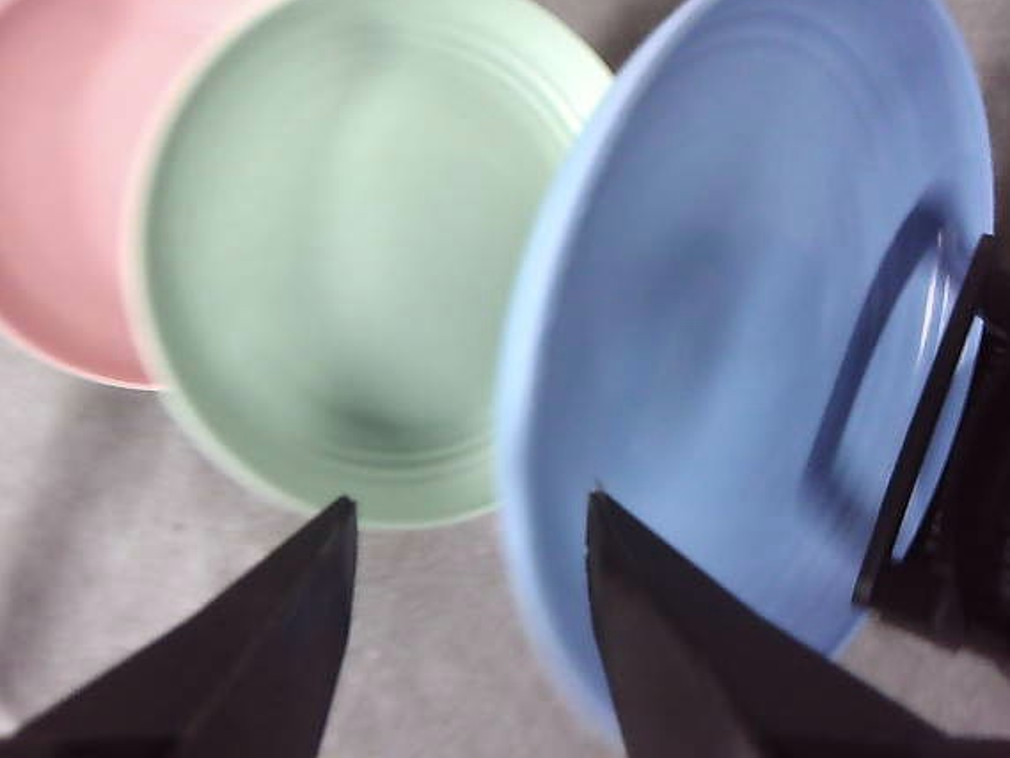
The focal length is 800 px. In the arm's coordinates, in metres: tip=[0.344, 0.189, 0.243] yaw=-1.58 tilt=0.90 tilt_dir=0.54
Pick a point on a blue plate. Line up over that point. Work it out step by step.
Blue plate: pixel (765, 212)
Going straight down, the gripper lands at: (545, 537)
Error right in the image ≈ 0.032 m
Error up in the image ≈ 0.089 m
Image right, in the arm's axes = (cos(yaw), sin(yaw)) = (cos(-1.58), sin(-1.58)) = (-0.009, -1.000)
Image up, in the arm's axes = (-sin(yaw), cos(yaw)) = (1.000, -0.009)
Move = error right × image right + error up × image up = 0.032 × (-0.009, -1.000) + 0.089 × (1.000, -0.009) = (0.089, -0.033) m
Target = tip + move = (0.344, 0.189) + (0.089, -0.033) = (0.433, 0.156) m
Distance to move = √(0.089² + (-0.033)²) = 0.095 m
Lined up to begin with (within 0.02 m)? 0.095 ≥ 0.02, so no
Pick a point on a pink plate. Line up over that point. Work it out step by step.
Pink plate: pixel (55, 87)
Going straight down, the gripper lands at: (545, 537)
Error right in the image ≈ -0.267 m
Error up in the image ≈ 0.224 m
Image right, in the arm's axes = (cos(yaw), sin(yaw)) = (cos(-1.58), sin(-1.58)) = (-0.009, -1.000)
Image up, in the arm's axes = (-sin(yaw), cos(yaw)) = (1.000, -0.009)
Move = error right × image right + error up × image up = -0.267 × (-0.009, -1.000) + 0.224 × (1.000, -0.009) = (0.226, 0.265) m
Target = tip + move = (0.344, 0.189) + (0.226, 0.265) = (0.570, 0.454) m
Distance to move = √(0.226² + 0.265²) = 0.348 m
Lined up to begin with (within 0.02 m)? 0.348 ≥ 0.02, so no
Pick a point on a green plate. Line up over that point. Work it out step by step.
Green plate: pixel (352, 171)
Going straight down, the gripper lands at: (545, 537)
Error right in the image ≈ -0.112 m
Error up in the image ≈ 0.148 m
Image right, in the arm's axes = (cos(yaw), sin(yaw)) = (cos(-1.58), sin(-1.58)) = (-0.009, -1.000)
Image up, in the arm's axes = (-sin(yaw), cos(yaw)) = (1.000, -0.009)
Move = error right × image right + error up × image up = -0.112 × (-0.009, -1.000) + 0.148 × (1.000, -0.009) = (0.149, 0.111) m
Target = tip + move = (0.344, 0.189) + (0.149, 0.111) = (0.493, 0.300) m
Distance to move = √(0.149² + 0.111²) = 0.186 m
Lined up to begin with (within 0.02 m)? 0.186 ≥ 0.02, so no
